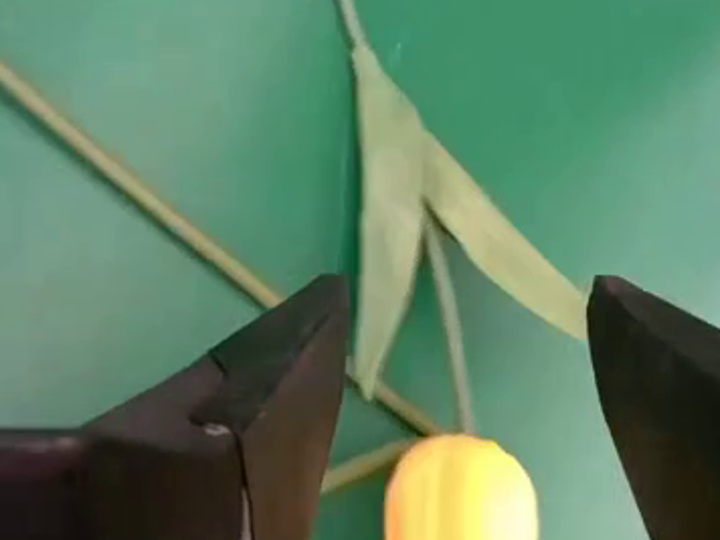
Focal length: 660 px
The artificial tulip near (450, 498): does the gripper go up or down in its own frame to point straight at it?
down
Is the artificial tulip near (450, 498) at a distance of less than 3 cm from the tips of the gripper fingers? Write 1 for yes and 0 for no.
0
